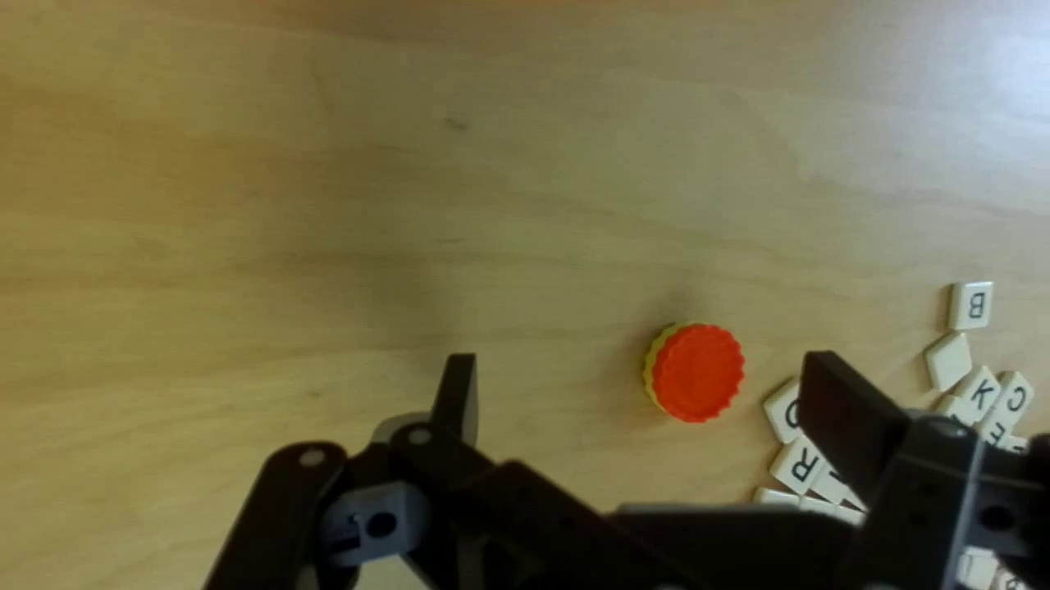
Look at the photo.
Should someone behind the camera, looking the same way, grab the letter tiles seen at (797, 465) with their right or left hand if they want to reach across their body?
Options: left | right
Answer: left
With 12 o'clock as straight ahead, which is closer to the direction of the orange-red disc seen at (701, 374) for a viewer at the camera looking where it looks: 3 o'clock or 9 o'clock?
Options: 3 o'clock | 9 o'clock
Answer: 3 o'clock
